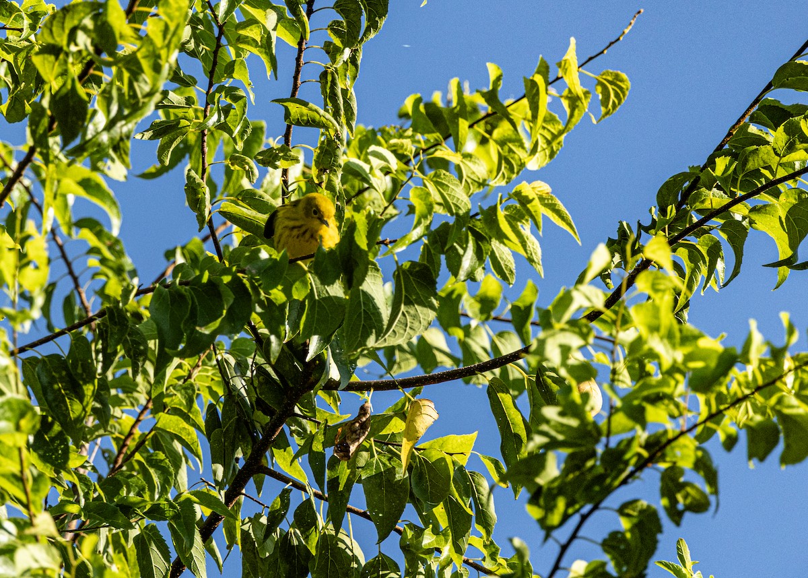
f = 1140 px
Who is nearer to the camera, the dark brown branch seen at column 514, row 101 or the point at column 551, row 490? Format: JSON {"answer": "point at column 551, row 490"}
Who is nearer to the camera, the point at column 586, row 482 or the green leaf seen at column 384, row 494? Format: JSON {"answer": "point at column 586, row 482"}
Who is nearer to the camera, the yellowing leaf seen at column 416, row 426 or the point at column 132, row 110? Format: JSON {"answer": "point at column 132, row 110"}
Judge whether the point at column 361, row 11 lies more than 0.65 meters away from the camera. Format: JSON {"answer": true}
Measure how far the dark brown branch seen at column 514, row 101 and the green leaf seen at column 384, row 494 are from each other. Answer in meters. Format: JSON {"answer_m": 0.343}
